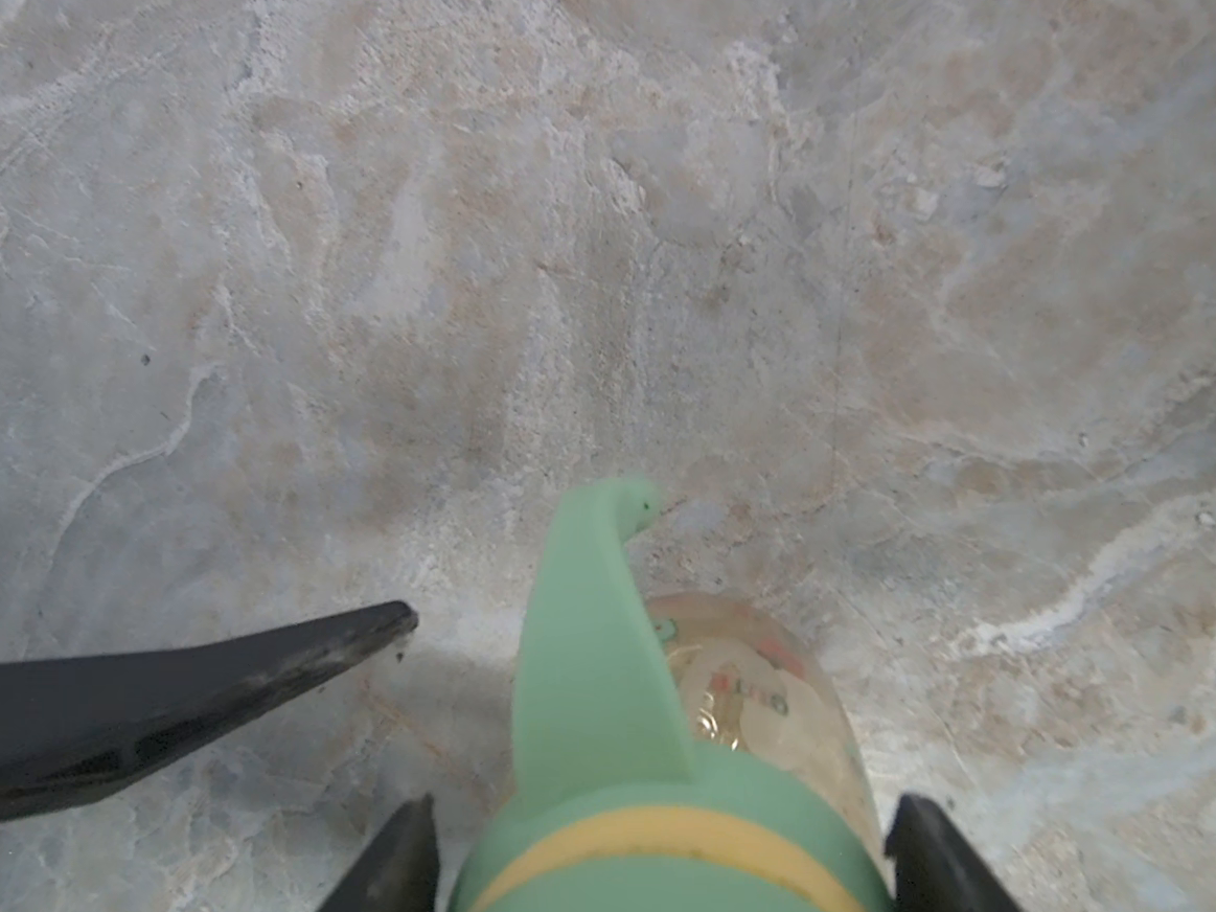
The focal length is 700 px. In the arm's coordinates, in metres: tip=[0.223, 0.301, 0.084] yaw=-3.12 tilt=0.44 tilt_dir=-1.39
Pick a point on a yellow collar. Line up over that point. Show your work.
Yellow collar: pixel (680, 840)
Going straight down, the gripper lands at: (713, 651)
Error right in the image ≈ 0.001 m
Error up in the image ≈ 0.013 m (as if seen from straight overhead; perspective puts the point's pixel below the landing spot)
Image right, in the arm's axes = (cos(yaw), sin(yaw)) = (cos(-3.12), sin(-3.12)) = (-1.000, -0.022)
Image up, in the arm's axes = (-sin(yaw), cos(yaw)) = (0.022, -1.000)
Move = error right × image right + error up × image up = 0.001 × (-1.000, -0.022) + 0.013 × (0.022, -1.000) = (-0.001, -0.013) m
Goal = tip + move = (0.223, 0.301) + (-0.001, -0.013) = (0.222, 0.288) m
Distance to move = √((-0.001)² + (-0.013)²) = 0.013 m
Lined up before the move (within 0.02 m)? 0.013 < 0.02, so yes
